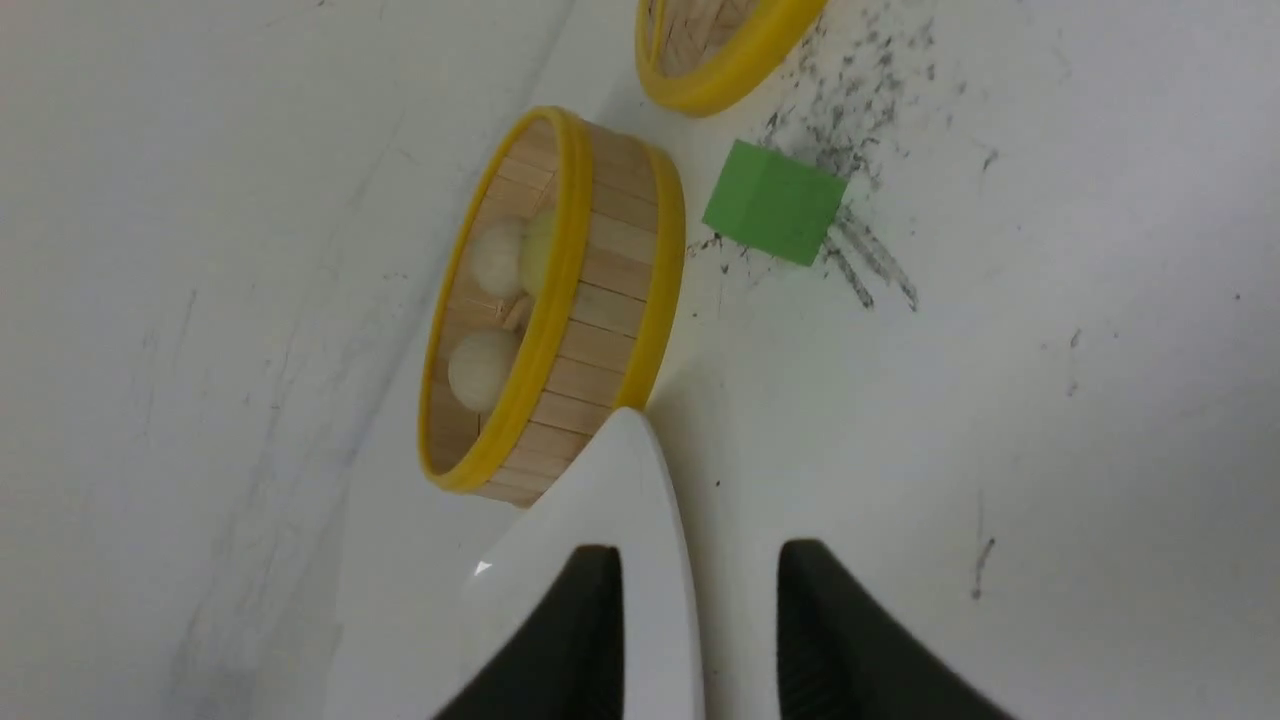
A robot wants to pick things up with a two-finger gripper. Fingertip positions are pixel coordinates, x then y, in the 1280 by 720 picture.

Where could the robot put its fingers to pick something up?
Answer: [[759, 279], [822, 141]]

